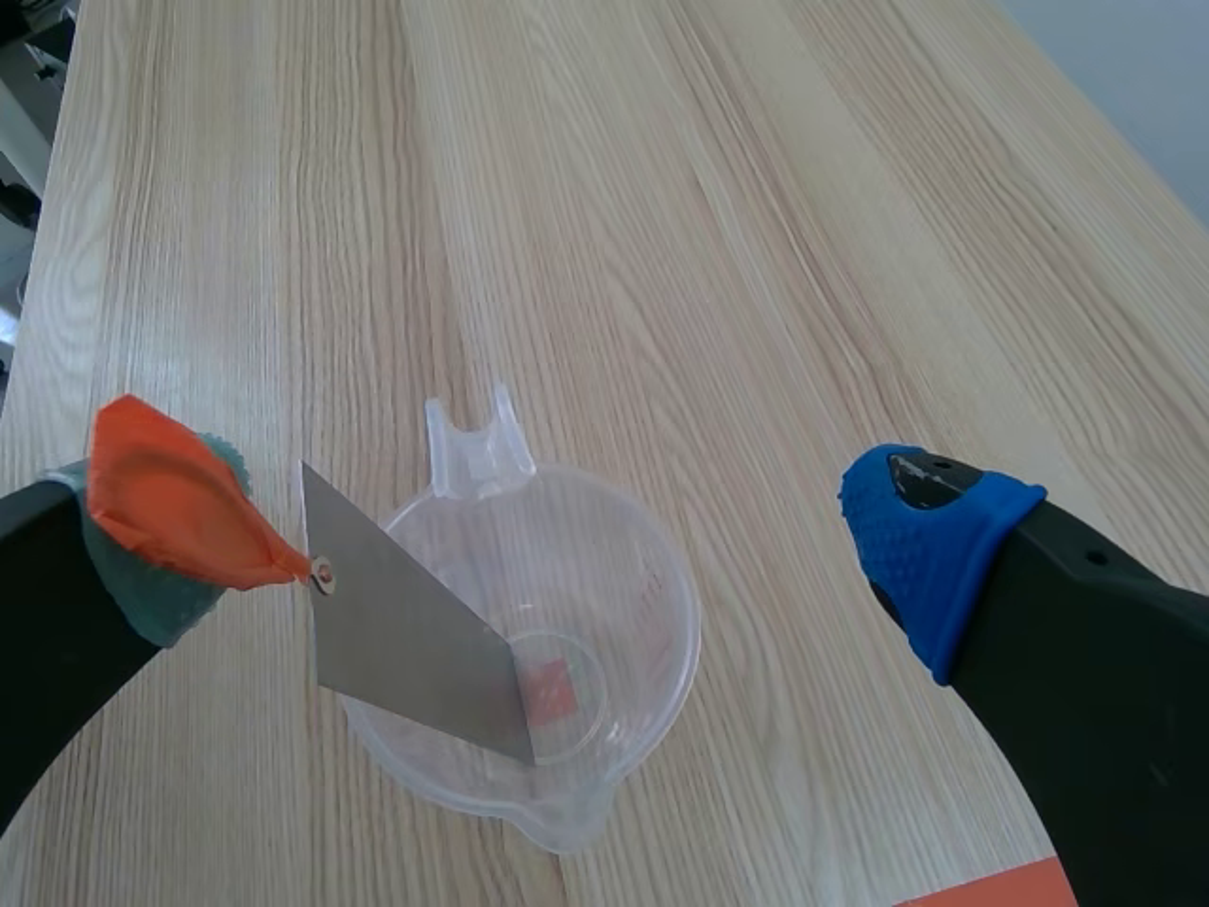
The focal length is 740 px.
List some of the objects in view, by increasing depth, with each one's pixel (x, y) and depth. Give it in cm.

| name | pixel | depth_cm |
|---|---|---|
| orange flat object | [153, 486] | 8.5 |
| orange flat object | [548, 690] | 26.5 |
| clear plastic measuring cup | [597, 607] | 28.2 |

